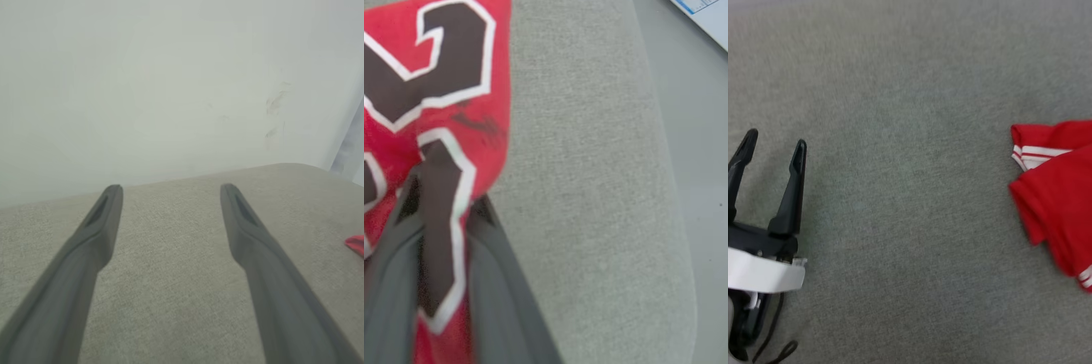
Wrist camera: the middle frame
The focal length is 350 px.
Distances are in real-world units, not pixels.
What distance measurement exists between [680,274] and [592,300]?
2.47 inches

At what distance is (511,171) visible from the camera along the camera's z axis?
192mm

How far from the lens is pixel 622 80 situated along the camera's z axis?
23.5 cm

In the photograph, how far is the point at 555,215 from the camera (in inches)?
7.90

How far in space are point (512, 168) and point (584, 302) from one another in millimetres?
80

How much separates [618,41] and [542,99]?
0.071 m

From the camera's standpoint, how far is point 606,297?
8.25 inches

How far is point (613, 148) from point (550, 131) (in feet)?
0.134

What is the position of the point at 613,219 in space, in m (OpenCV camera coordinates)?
(0.036, 0.020, 0.218)

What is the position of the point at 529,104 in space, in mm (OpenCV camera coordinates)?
(-9, -44, 201)

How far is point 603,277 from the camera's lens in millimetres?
210

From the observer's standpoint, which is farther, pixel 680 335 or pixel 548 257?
pixel 680 335

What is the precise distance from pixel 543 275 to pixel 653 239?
0.242 ft

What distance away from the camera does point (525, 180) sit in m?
0.195

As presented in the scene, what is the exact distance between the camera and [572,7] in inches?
8.87

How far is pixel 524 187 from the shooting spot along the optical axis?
19.4 cm

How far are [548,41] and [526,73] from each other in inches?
1.09

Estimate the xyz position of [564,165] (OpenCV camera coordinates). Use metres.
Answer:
(0.010, -0.009, 0.207)

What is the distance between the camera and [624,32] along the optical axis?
242 millimetres
